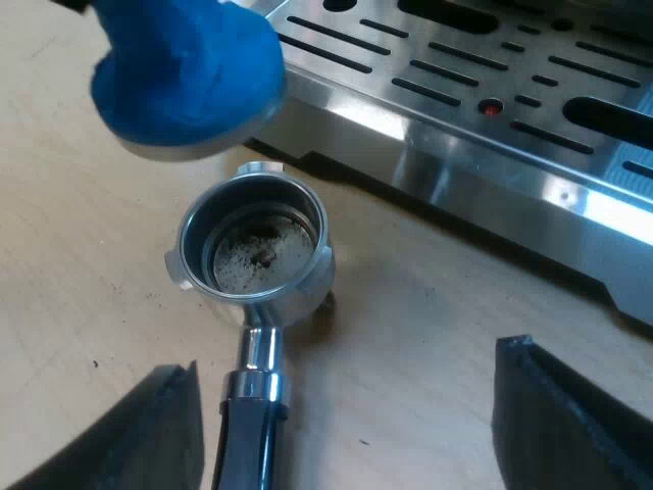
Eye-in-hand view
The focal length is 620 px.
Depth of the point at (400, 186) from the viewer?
Roughly 29.3 centimetres
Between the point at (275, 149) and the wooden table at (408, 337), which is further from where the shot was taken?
The point at (275, 149)
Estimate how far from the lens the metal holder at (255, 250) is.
Roughly 25.8 centimetres
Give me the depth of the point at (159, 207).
Roughly 34.4 centimetres
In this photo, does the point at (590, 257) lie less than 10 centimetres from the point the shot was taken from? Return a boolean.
False
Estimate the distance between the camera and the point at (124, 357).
Roughly 28.8 centimetres
